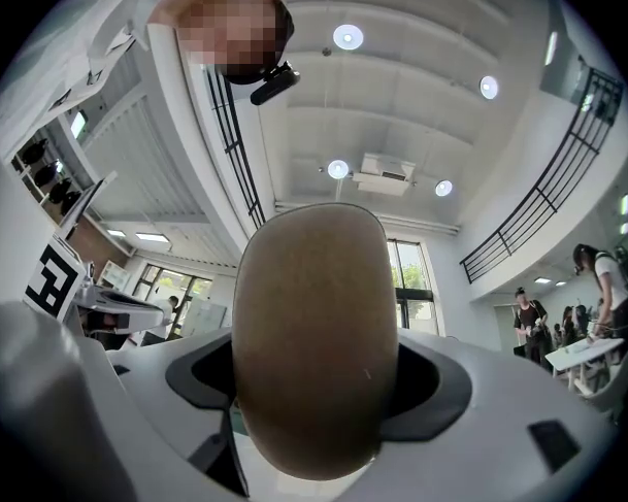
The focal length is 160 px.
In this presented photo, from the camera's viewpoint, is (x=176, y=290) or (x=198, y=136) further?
(x=176, y=290)

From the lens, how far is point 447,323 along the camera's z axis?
10.089 ft

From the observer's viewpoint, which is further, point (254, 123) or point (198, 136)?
point (254, 123)

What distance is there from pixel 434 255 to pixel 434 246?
0.36m

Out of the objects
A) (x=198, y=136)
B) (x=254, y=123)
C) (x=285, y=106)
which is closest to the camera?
(x=198, y=136)

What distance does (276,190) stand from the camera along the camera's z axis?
177.02 inches

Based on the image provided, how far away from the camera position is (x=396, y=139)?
361.0 cm

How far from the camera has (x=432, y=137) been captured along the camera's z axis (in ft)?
10.68

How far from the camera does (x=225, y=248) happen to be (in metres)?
3.16

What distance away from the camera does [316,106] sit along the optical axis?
3259 millimetres

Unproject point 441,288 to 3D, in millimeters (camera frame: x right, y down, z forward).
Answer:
(3604, 1048, 3616)

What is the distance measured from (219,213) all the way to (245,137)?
1.81 meters

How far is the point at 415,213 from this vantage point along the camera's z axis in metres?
4.96

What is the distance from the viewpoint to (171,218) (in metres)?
2.27

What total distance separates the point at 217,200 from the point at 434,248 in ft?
19.18

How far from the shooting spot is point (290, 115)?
11.467ft

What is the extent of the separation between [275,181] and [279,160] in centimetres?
63.4

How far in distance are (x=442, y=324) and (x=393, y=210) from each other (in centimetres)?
383.4

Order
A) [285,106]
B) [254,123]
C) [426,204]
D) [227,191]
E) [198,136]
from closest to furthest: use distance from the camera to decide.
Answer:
[198,136], [227,191], [254,123], [285,106], [426,204]

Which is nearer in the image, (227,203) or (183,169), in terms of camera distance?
(183,169)

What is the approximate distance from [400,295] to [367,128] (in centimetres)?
470.8

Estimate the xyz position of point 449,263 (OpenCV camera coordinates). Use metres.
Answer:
(4.296, 0.394, 4.045)

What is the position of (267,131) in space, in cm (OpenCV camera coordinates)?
(-112.2, -289.7, 314.7)
